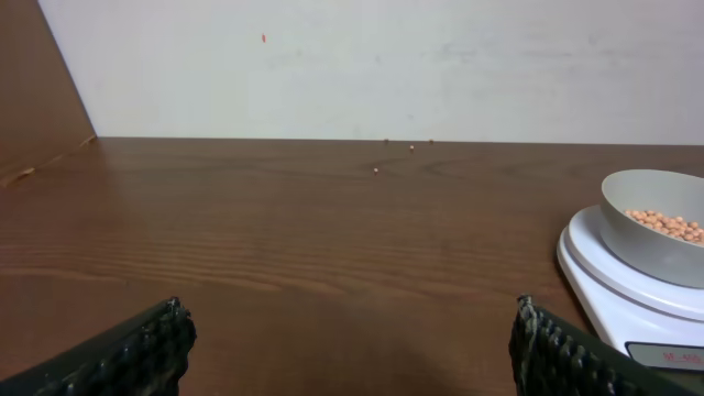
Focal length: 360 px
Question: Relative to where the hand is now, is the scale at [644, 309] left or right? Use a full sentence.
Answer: Relative to the gripper, the scale at [644, 309] is on the right.

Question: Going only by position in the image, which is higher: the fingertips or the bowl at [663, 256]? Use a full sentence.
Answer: In the image, the bowl at [663, 256] appears higher than the fingertips.

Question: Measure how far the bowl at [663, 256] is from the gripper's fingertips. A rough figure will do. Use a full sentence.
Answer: The bowl at [663, 256] lies roughly 0.27 metres from the fingertips.

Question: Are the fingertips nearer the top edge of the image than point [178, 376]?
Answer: Yes.

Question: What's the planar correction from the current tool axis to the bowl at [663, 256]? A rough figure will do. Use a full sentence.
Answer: In the gripper frame, pointing the fingers straight at the bowl at [663, 256] calls for a shift of 0.22 metres to the right and 0.08 metres down.

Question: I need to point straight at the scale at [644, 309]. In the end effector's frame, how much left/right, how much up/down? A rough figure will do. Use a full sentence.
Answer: The in-plane displacement from the gripper axis to the scale at [644, 309] amounts to 0.22 metres to the right and 0.12 metres down.

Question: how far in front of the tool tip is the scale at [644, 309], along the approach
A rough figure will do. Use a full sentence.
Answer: The approach-axis offset between the TCP and the scale at [644, 309] is 0.13 metres.

